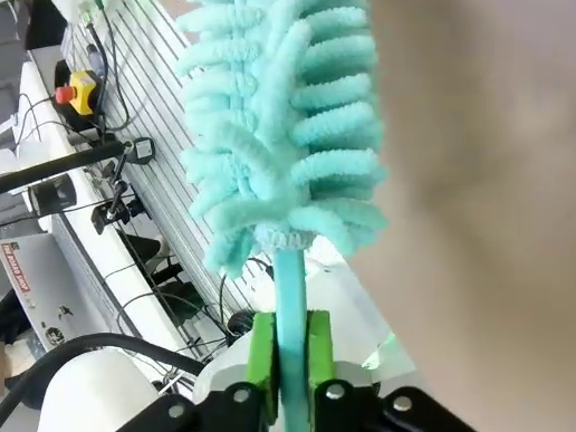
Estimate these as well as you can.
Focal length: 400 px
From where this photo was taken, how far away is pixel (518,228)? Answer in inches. 9.7 inches
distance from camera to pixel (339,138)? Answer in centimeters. 11.3 centimeters
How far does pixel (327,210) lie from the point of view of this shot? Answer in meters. 0.113 meters
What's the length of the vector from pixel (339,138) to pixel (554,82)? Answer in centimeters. 18.1 centimeters
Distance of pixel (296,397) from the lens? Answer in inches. 4.8 inches
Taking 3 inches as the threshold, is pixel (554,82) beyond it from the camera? yes
